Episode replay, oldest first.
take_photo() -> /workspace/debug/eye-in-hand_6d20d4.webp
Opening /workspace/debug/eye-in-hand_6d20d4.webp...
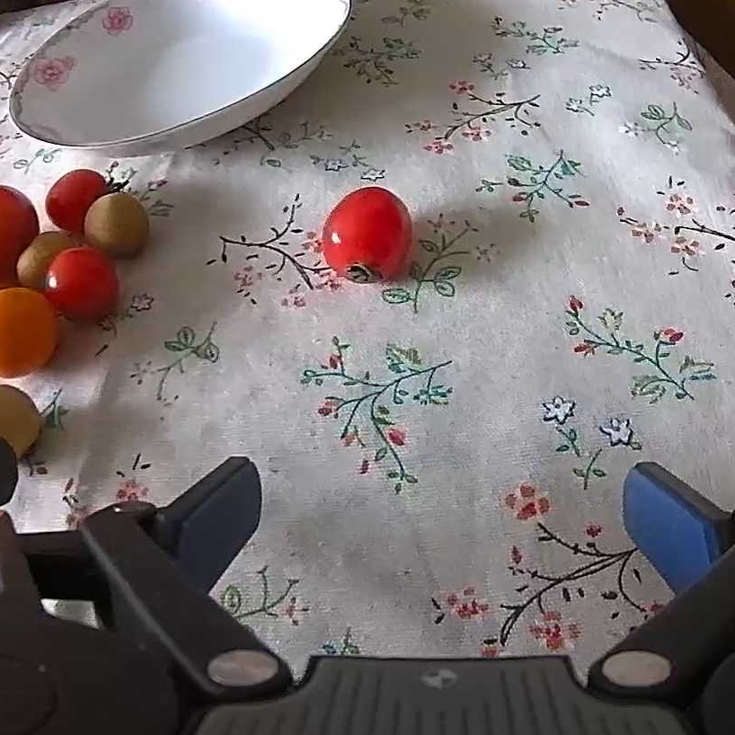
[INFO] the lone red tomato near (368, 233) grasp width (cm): 3.2
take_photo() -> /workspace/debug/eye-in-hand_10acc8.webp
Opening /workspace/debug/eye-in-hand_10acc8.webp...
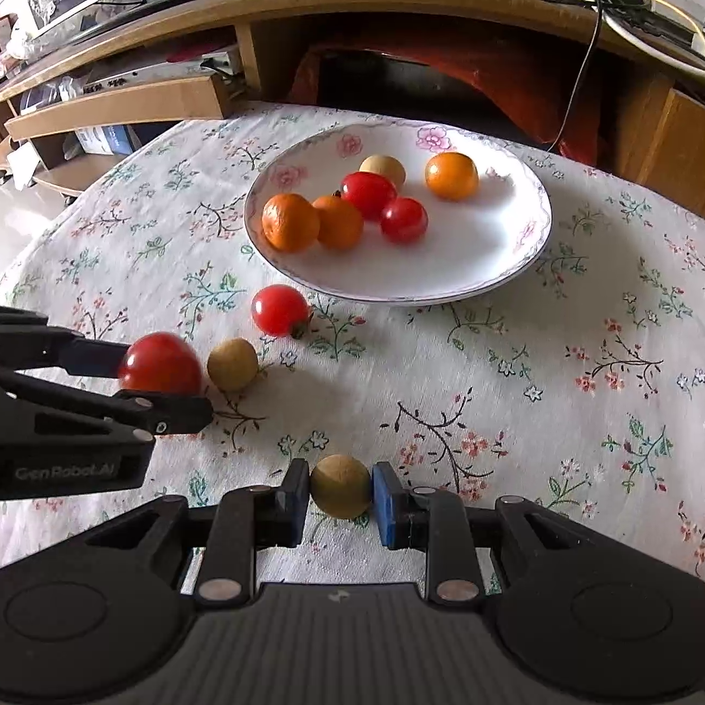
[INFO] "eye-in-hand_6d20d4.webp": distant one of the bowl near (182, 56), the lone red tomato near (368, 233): bowl
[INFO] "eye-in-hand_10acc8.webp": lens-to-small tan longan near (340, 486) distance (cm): 13.4
